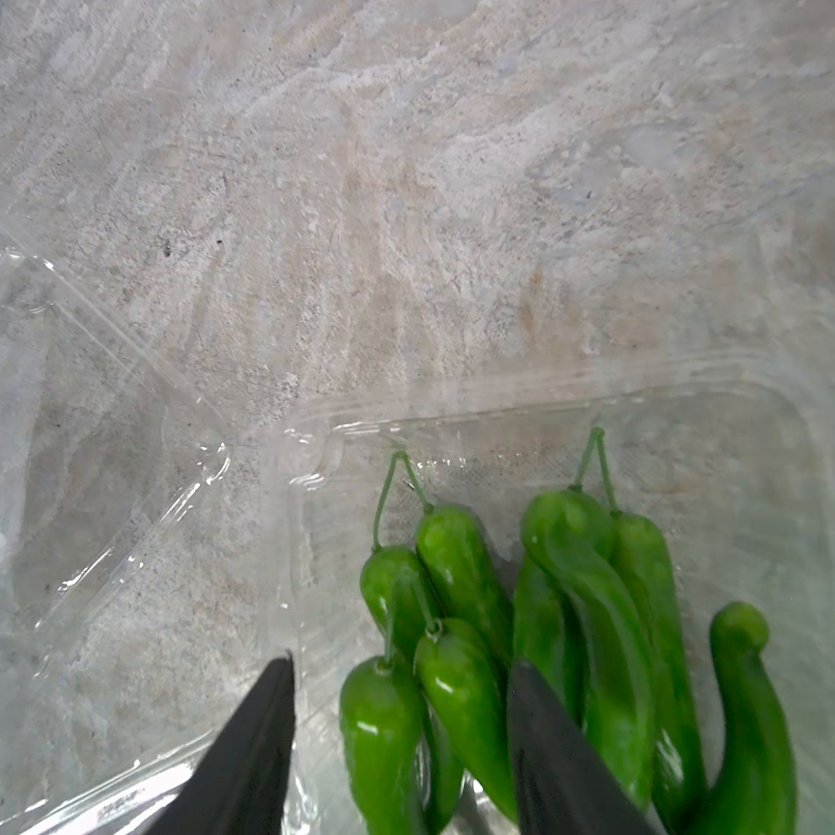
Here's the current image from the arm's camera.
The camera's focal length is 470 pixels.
Sideways, where's the pepper seen at column 751, row 798 compared to the fingertips? Roughly is fine.

Right by 8 centimeters.

distance from camera to the pepper seen at column 751, row 798? Roughly is fine.

11 centimeters.

Camera frame question: should the TCP go up or down to point at the pepper seen at column 751, row 798?

Down.

